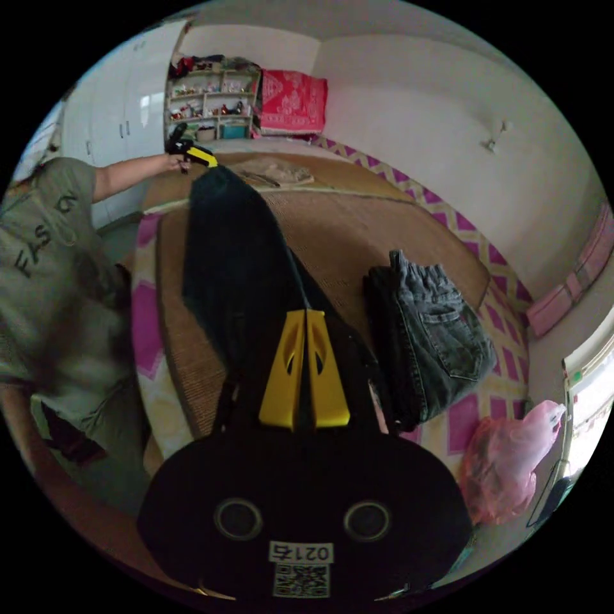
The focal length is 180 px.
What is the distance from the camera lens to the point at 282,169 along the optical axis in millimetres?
1081

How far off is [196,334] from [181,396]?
6.86 inches

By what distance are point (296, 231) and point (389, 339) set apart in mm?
597

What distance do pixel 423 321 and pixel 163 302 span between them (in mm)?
793

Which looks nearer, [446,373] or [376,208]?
[446,373]

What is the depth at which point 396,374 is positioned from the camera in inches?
17.17

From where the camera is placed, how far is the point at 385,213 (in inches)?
47.06

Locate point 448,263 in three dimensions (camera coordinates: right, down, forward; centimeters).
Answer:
(108.6, -35.4, 107.9)

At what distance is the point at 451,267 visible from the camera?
3.469 feet

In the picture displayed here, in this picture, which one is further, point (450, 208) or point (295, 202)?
point (450, 208)

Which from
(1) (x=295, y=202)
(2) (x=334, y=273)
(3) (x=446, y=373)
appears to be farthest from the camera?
(1) (x=295, y=202)

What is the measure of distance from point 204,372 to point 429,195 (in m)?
2.742

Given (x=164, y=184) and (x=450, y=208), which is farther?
(x=450, y=208)

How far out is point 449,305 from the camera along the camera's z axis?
518mm

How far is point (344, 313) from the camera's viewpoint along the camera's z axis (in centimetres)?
58.4

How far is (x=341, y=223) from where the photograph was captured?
0.907 metres

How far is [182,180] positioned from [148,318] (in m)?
1.204

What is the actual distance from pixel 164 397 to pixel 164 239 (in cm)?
63.7

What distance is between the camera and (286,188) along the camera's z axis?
3.287 feet

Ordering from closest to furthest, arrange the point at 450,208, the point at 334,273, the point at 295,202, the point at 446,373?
1. the point at 446,373
2. the point at 334,273
3. the point at 295,202
4. the point at 450,208

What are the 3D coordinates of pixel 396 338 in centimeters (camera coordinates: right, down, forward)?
(25.8, 7.9, 46.4)

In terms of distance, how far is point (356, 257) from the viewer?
77.0cm

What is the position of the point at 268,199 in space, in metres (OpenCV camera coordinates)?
(-0.197, -0.614, 0.889)
